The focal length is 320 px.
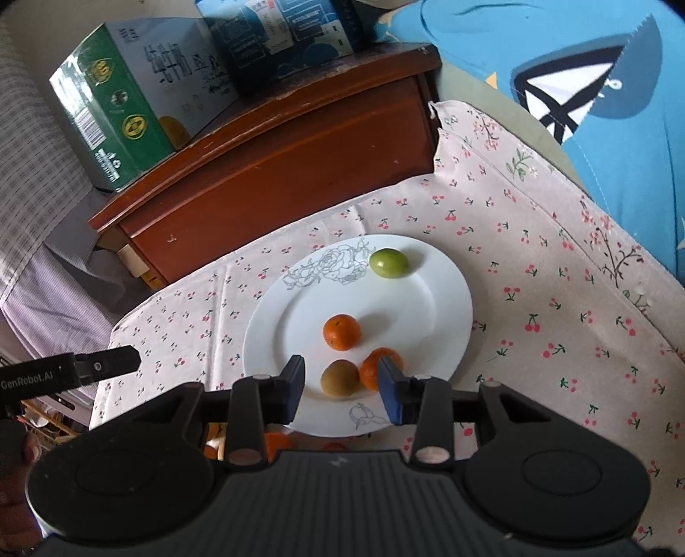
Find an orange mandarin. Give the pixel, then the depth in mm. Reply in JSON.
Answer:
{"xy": [341, 331], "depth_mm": 249}

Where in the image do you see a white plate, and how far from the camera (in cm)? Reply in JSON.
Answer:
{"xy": [445, 300], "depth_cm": 24.9}

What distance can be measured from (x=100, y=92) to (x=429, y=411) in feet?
1.376

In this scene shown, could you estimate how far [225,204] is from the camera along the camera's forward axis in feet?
1.252

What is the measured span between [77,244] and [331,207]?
52.0 cm

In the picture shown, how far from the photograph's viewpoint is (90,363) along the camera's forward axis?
149 mm

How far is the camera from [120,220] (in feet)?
1.185

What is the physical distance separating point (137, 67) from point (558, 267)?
471mm

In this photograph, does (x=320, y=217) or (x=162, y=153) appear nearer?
(x=162, y=153)

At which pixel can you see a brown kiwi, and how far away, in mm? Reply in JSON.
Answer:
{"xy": [339, 378], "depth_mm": 220}

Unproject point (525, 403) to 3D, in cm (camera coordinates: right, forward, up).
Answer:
(5.0, 7.1, -3.1)

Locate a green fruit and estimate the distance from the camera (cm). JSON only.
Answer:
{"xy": [388, 264], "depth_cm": 28.0}

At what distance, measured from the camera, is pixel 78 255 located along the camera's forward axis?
1.548 feet

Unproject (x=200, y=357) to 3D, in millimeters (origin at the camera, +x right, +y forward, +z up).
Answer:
(-153, 327, -77)

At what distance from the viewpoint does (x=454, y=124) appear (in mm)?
300

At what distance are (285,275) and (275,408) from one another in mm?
253

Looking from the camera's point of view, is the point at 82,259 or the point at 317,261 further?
the point at 82,259

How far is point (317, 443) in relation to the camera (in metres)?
0.215

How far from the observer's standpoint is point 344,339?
0.248 meters

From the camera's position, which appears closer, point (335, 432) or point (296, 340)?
point (335, 432)

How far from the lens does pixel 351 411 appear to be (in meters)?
0.214
